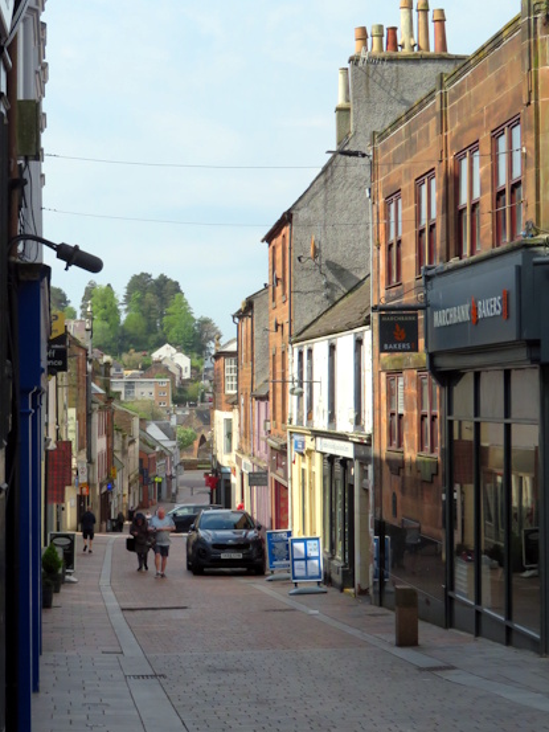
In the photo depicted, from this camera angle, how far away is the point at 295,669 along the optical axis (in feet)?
49.3

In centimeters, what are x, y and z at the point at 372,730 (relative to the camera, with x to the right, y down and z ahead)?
(87, 324, 1120)

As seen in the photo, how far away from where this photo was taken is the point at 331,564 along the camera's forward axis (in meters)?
29.4

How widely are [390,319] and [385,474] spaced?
5.00 meters

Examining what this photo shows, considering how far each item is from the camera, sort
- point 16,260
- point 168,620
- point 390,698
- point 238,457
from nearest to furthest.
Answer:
1. point 16,260
2. point 390,698
3. point 168,620
4. point 238,457

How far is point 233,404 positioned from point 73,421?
45.5 feet

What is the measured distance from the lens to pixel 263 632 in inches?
746

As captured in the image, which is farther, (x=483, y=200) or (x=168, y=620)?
(x=168, y=620)

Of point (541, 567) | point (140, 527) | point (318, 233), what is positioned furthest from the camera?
point (318, 233)

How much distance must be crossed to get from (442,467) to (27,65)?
9707 mm

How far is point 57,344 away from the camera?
77.5 feet

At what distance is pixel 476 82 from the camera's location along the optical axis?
17683 mm

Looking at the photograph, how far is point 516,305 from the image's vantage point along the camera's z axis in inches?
599

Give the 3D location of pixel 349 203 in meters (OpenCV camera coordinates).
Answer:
(2.30, -4.96, 37.72)

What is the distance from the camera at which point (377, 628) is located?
19915 millimetres

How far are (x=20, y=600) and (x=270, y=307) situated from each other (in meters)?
37.1

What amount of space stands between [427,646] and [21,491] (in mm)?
10141

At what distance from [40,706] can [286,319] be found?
96.5 ft

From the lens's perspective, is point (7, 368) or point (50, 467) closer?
point (7, 368)

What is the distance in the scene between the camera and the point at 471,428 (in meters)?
18.4

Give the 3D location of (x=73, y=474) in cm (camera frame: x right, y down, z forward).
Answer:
(-819, 441, 5062)

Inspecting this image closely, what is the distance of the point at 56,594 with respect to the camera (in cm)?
2411

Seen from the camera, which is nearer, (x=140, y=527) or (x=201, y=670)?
(x=201, y=670)
